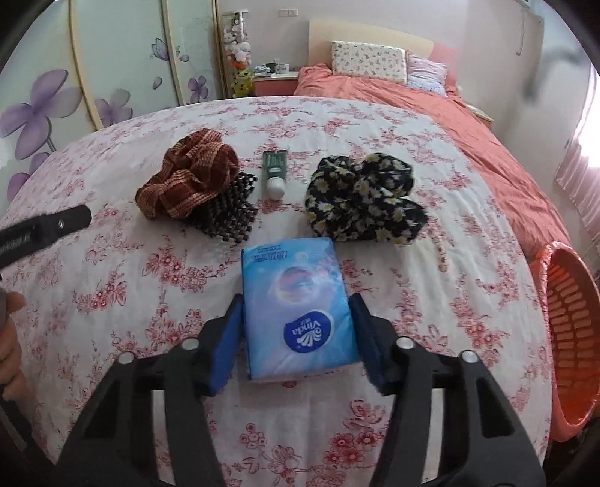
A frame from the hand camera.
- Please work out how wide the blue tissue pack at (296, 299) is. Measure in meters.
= 0.050
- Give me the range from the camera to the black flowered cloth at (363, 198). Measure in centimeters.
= 12.2
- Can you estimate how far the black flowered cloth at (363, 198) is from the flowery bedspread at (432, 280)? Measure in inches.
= 2.9
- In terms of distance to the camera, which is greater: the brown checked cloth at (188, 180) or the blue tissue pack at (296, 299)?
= brown checked cloth
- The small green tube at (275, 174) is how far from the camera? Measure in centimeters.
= 18.2
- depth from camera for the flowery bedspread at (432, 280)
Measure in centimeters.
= 13.4
